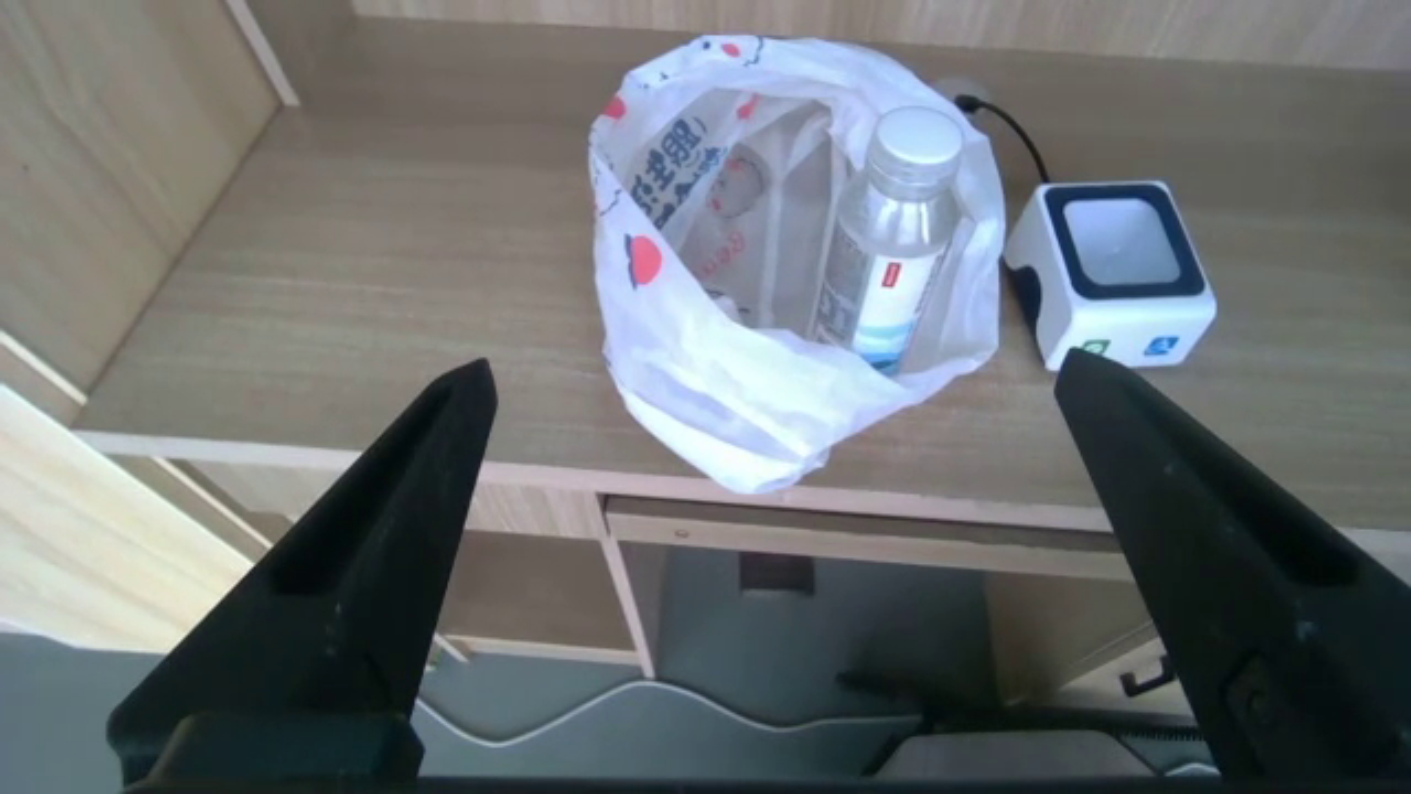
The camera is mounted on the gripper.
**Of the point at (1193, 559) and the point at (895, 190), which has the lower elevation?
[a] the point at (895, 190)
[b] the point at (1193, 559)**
[a] the point at (895, 190)

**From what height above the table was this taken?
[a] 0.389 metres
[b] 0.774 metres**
[a] 0.389 metres

